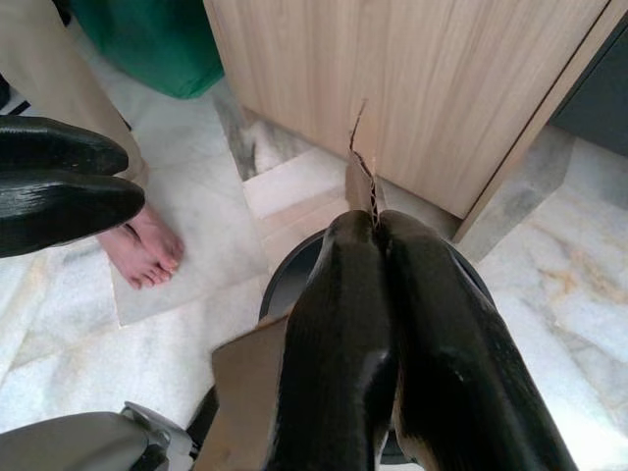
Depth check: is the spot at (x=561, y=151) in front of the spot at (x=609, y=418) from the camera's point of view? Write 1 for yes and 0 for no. 0
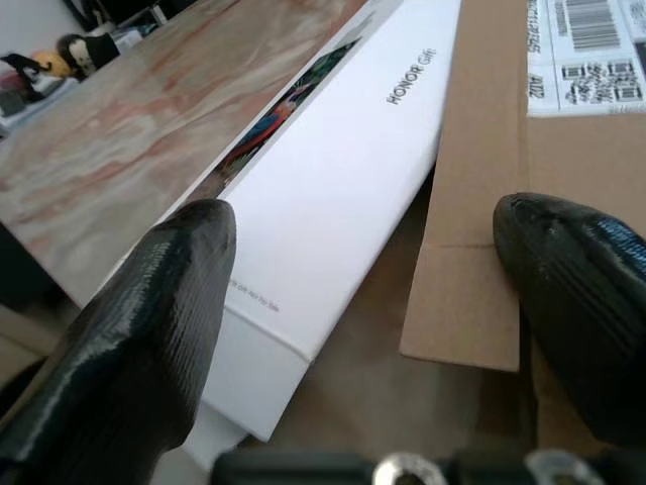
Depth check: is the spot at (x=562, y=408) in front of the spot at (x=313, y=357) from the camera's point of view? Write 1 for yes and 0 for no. 1
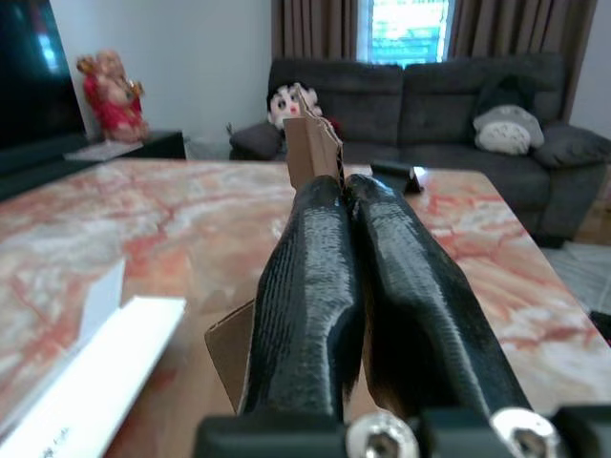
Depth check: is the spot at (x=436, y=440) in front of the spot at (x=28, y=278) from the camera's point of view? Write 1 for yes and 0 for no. 1
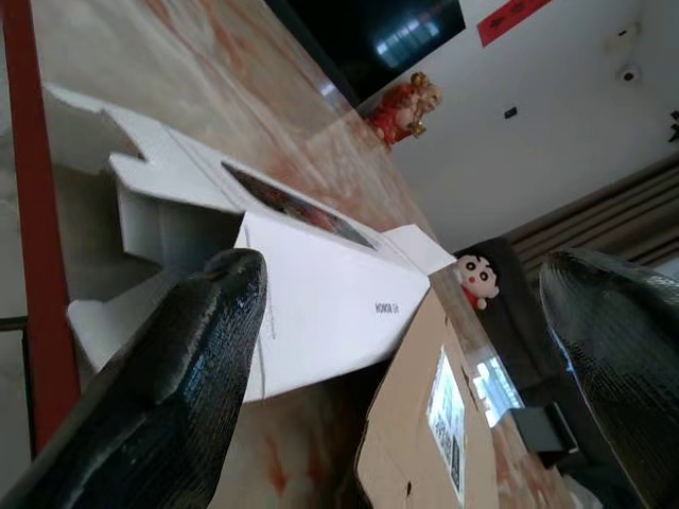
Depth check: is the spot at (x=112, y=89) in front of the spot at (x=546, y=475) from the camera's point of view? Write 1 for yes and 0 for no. 1
